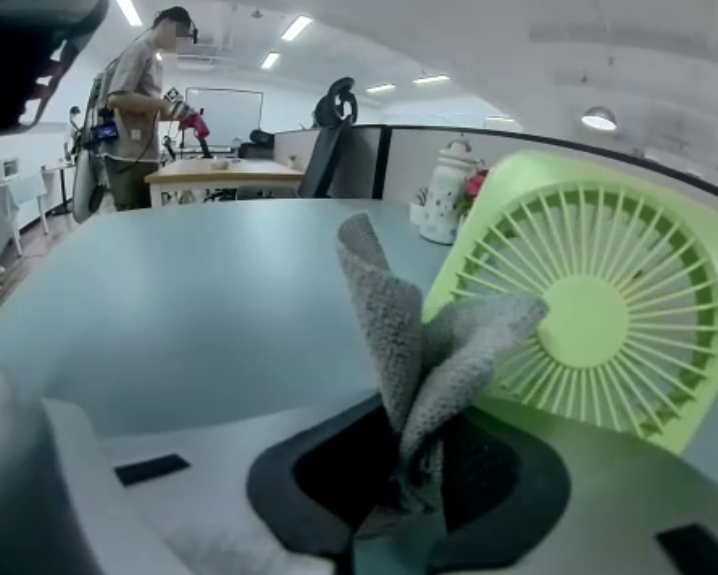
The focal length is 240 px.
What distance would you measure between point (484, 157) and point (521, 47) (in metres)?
3.994

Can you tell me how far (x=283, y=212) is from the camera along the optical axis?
507mm

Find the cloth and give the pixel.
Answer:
[409,327]

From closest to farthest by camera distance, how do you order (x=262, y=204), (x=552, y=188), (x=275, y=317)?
1. (x=552, y=188)
2. (x=275, y=317)
3. (x=262, y=204)

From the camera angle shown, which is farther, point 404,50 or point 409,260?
point 404,50

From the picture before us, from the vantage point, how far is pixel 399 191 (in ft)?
2.403

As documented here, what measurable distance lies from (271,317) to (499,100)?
14.013 feet

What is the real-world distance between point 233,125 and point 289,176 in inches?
122.44

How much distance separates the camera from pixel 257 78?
4015mm

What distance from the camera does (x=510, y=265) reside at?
106mm

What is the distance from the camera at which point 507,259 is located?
10.6 centimetres

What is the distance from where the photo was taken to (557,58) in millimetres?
2028

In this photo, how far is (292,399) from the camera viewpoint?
0.462 ft

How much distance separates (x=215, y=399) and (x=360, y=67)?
5851 millimetres

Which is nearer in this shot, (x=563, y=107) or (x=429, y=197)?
(x=429, y=197)

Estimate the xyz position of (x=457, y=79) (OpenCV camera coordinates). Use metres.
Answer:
(1.102, -2.603, 2.228)

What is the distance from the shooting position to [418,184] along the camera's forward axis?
2.147 ft

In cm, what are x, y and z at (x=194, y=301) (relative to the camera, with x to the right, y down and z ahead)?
(-15.2, 1.5, 21.5)
